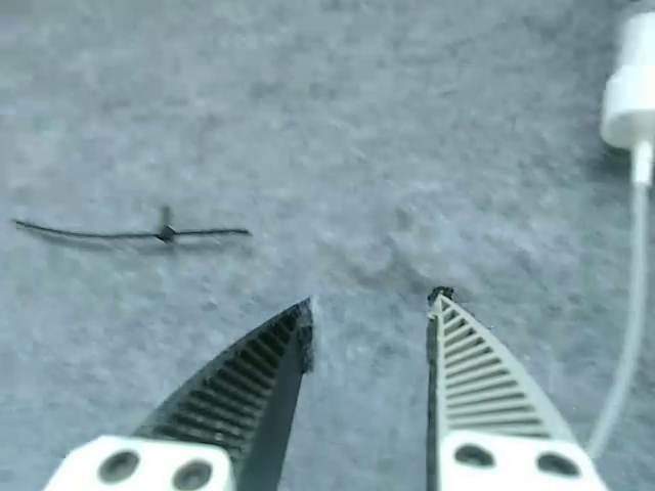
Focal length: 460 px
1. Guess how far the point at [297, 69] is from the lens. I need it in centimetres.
18.3
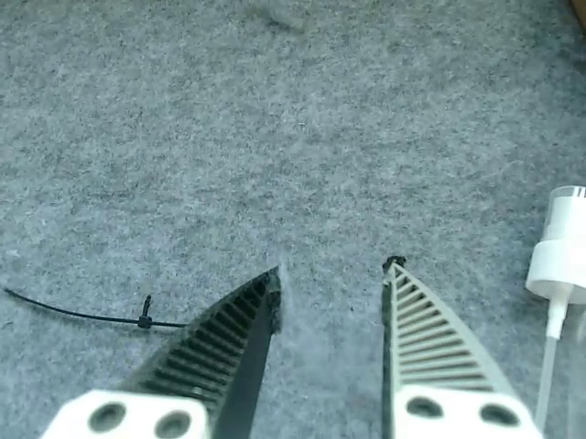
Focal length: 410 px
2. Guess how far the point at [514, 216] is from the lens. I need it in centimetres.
17.4
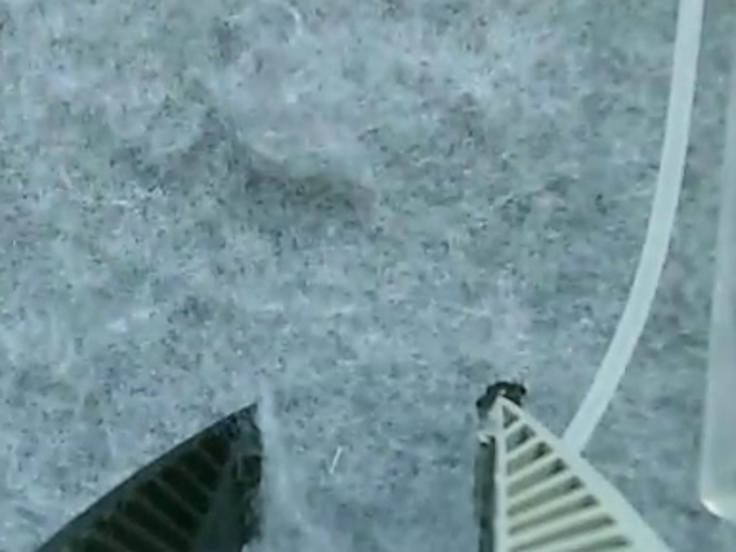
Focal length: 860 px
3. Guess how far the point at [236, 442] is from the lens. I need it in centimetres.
12.1
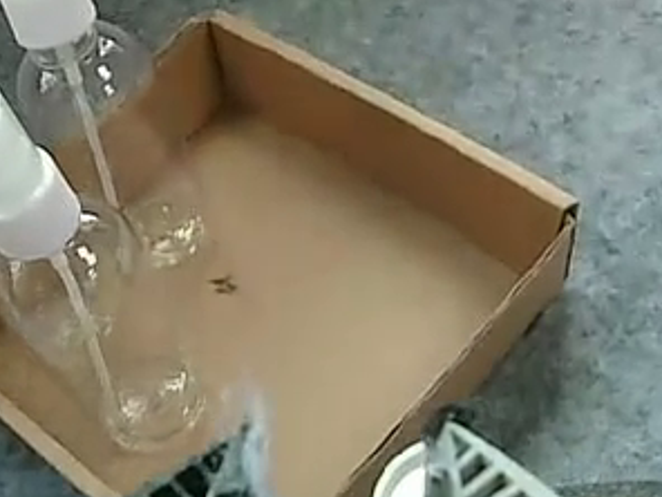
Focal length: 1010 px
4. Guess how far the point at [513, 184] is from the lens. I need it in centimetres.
31.4
